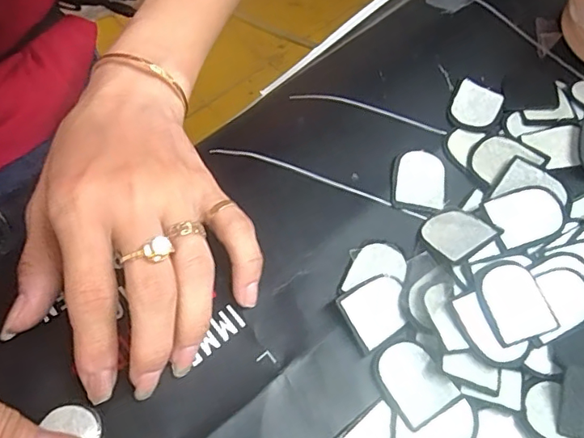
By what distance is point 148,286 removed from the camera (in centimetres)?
18.8

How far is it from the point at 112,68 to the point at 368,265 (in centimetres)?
15.5

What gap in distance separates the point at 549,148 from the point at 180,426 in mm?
212

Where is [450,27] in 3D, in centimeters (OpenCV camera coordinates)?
(9.6, -11.6, 31.5)

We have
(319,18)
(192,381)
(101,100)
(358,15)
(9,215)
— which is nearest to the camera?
(192,381)

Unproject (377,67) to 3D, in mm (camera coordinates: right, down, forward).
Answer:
(49, -87, 300)

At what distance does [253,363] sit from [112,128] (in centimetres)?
11.7

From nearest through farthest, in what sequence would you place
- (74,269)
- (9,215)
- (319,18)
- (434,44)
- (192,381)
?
(74,269) < (192,381) < (434,44) < (9,215) < (319,18)

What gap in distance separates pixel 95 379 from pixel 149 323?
37 millimetres

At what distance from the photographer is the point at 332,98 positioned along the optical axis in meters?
0.290

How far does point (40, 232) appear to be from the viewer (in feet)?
0.747

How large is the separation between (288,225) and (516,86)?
15.4cm

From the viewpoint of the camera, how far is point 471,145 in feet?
0.888

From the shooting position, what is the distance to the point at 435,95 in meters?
0.288

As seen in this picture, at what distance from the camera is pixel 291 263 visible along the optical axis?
24.0 centimetres

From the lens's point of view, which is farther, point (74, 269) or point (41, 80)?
point (41, 80)

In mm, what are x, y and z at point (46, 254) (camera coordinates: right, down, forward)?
(-105, 15, 222)

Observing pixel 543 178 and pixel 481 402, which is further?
pixel 543 178

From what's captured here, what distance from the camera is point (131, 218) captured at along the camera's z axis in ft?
0.653

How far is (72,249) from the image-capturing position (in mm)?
195

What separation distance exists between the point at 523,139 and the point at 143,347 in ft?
0.677

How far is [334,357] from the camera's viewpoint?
22.3 cm
